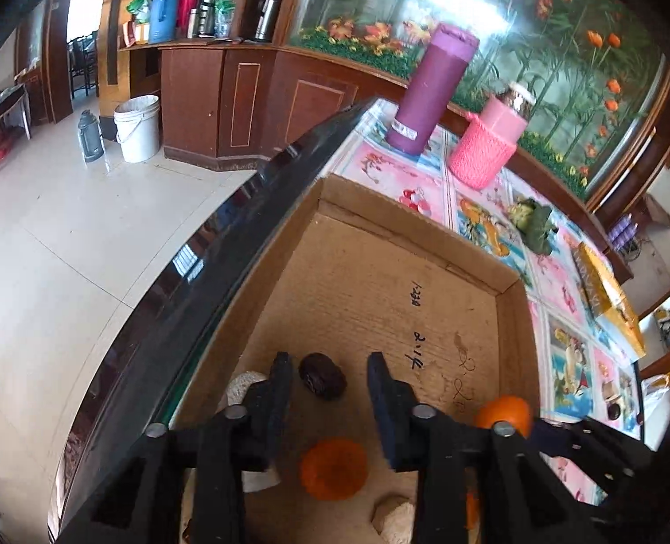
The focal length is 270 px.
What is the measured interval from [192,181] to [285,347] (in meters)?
1.44

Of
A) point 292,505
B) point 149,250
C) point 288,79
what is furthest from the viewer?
point 288,79

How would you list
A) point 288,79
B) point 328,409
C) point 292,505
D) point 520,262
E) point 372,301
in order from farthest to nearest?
point 288,79 > point 520,262 > point 372,301 > point 328,409 > point 292,505

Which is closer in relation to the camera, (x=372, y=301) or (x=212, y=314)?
(x=212, y=314)

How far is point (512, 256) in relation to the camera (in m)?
0.30

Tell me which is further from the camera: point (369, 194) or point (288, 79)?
point (288, 79)

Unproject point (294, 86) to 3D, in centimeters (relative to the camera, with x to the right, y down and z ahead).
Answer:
(-18.5, -88.3, 106.2)

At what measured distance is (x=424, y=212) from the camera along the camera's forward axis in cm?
28.7

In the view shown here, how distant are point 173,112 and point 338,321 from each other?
156.1cm

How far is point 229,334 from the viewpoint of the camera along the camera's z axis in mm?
124

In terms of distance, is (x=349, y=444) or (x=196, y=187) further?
(x=196, y=187)

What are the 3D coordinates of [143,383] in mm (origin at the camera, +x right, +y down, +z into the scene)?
(-108, 61, 116)

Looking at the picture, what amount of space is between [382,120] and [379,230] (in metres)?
0.30

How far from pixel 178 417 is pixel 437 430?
3.84 inches

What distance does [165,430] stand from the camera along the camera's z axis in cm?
6.0

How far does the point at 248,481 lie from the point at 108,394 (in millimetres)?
98

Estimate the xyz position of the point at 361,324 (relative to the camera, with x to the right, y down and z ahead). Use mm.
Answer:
(18, 34, 176)

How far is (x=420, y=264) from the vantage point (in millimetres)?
227

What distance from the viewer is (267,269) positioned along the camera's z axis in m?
0.15

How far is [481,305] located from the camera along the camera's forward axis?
0.22 metres

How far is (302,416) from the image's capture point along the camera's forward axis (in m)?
0.13

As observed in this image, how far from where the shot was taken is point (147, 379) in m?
0.12

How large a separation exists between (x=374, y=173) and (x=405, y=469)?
0.30 m
